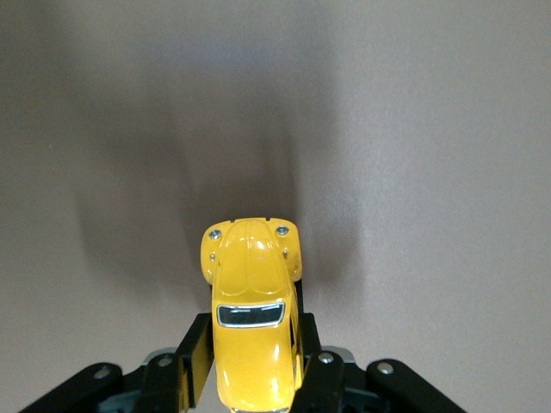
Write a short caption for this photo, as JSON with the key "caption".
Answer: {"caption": "A yellow toy car between black gripper jaws against a plain grey surface"}
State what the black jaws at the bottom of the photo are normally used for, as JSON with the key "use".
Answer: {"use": "gripping and holding objects"}
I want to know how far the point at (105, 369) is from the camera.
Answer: 107 mm
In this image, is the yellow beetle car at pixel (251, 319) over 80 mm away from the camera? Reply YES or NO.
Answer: YES
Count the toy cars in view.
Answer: One toy car
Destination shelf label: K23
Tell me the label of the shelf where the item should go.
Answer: The item should go to the shelf labelled K23.
